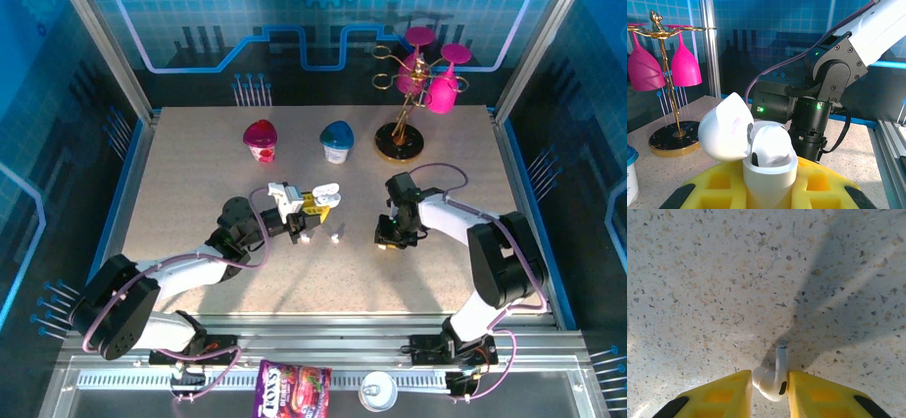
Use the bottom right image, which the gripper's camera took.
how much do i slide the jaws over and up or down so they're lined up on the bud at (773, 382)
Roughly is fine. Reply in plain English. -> Move the gripper 2 mm to the right and 1 mm down.
